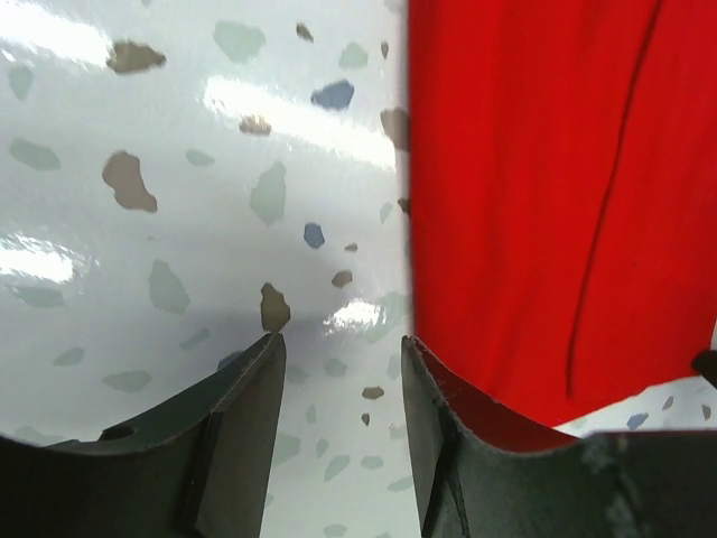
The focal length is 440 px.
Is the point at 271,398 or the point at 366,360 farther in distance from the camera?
the point at 366,360

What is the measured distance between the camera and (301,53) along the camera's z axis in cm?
14.3

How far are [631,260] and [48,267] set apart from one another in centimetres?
25.4

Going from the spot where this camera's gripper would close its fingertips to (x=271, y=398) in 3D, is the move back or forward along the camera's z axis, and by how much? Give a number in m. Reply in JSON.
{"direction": "back", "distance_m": 0.024}

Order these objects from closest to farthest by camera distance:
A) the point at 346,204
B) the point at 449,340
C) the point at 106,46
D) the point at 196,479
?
the point at 196,479 < the point at 106,46 < the point at 346,204 < the point at 449,340

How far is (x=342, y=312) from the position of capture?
172 millimetres

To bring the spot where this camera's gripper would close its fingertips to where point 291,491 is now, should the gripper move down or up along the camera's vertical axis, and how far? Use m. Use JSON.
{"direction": "down", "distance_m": 0.067}

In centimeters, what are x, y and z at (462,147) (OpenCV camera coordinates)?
(3.8, -4.9, 17.1)

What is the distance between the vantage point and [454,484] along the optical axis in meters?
0.07

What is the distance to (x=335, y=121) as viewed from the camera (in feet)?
0.50

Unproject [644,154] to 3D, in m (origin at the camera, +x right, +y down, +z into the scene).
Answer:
(0.137, -0.058, 0.213)

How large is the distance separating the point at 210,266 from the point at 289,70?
7.0 centimetres

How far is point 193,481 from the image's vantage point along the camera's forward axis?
0.220 ft

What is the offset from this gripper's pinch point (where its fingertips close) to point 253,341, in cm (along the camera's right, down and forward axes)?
(-3.3, 0.1, 1.2)

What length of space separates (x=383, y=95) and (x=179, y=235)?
86 millimetres

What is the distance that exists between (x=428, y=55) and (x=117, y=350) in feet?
0.48

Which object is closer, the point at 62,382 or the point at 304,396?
the point at 62,382

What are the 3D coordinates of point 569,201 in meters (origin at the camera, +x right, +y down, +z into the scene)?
(0.095, -0.033, 0.201)

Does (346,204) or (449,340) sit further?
(449,340)

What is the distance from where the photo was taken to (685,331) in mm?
261

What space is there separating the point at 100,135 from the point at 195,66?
35 mm

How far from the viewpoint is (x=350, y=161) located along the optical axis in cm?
15.9

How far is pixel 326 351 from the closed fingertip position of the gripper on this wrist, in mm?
27

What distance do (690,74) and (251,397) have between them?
0.25m

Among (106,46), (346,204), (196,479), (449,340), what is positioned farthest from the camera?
(449,340)

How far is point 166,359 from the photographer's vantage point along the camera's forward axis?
5.87 inches

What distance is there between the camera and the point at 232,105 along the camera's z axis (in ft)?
0.46
